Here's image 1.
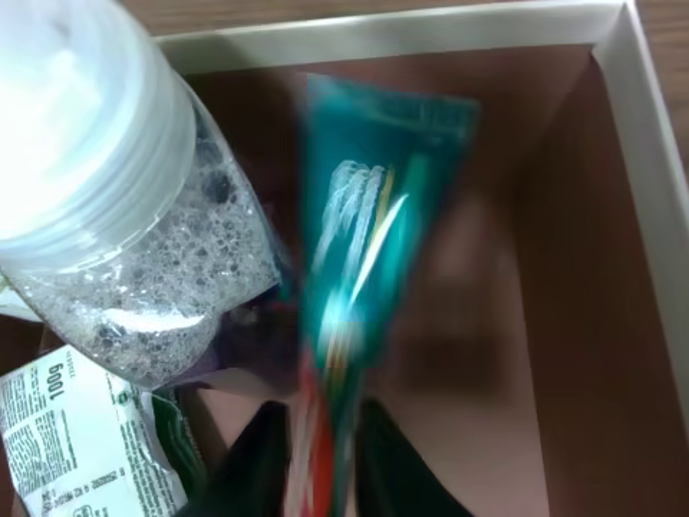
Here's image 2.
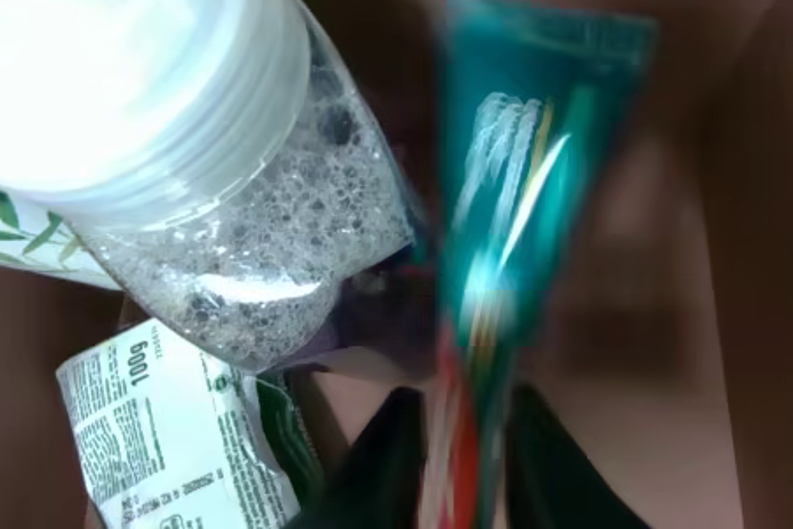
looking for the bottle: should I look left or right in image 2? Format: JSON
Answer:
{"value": "left"}
